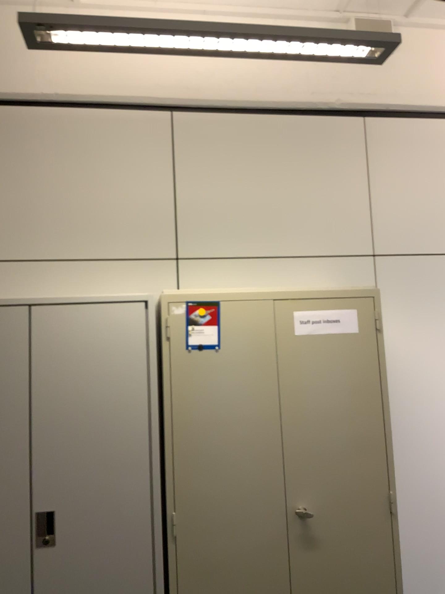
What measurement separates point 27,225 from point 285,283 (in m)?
1.37

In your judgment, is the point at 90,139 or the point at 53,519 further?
the point at 90,139

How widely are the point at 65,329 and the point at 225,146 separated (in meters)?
1.39

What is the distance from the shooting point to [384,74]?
9.68ft

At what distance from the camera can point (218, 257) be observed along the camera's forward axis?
8.87 ft

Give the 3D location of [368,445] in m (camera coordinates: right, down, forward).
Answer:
(0.64, 0.68, 2.18)

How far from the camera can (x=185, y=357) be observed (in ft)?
6.92

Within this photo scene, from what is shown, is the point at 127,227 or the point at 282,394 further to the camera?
the point at 127,227

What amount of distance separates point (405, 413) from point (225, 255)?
133cm

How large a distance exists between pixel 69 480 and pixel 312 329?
1181 mm

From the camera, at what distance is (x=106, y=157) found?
8.75 feet

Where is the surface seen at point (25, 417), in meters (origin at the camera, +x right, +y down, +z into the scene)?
(-0.77, 0.50, 1.96)

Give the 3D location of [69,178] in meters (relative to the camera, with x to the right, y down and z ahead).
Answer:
(-0.80, -0.59, 2.62)

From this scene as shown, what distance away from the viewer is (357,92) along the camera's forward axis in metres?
2.92

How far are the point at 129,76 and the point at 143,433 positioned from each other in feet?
6.16

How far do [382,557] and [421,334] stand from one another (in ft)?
3.98

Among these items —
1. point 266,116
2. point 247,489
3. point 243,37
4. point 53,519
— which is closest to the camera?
point 243,37

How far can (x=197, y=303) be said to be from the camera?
2148 millimetres

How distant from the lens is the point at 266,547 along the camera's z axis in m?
2.06

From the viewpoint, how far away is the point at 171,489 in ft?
6.66

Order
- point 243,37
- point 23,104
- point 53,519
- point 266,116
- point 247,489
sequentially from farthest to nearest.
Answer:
point 266,116 > point 23,104 > point 247,489 > point 53,519 > point 243,37

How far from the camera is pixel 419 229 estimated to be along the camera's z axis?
2.92m
